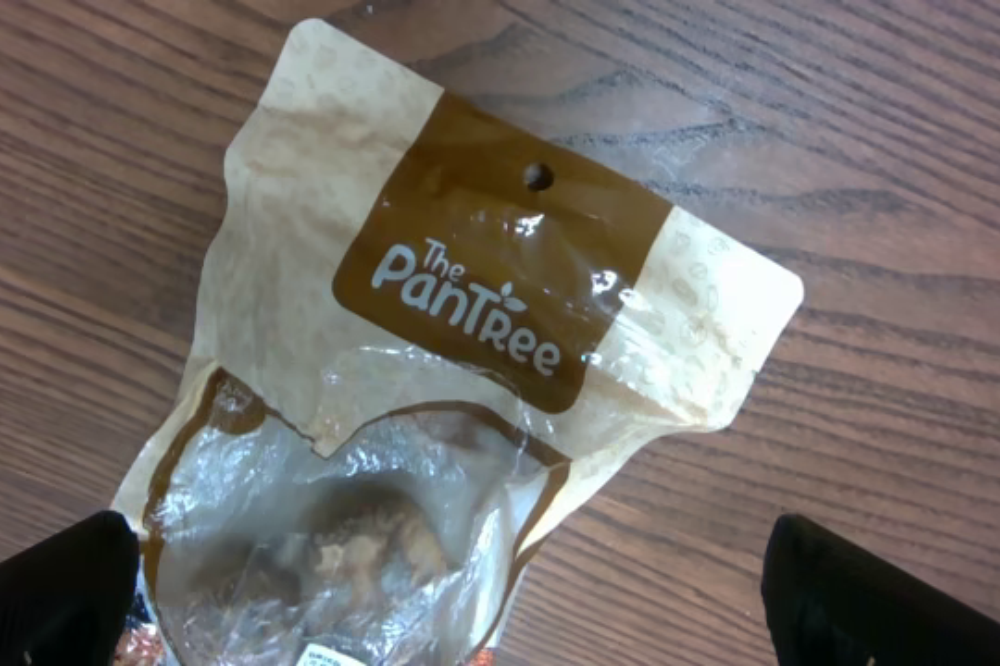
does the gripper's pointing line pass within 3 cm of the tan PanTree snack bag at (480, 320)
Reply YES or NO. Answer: YES.
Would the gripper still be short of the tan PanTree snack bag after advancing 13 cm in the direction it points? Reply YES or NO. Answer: NO.
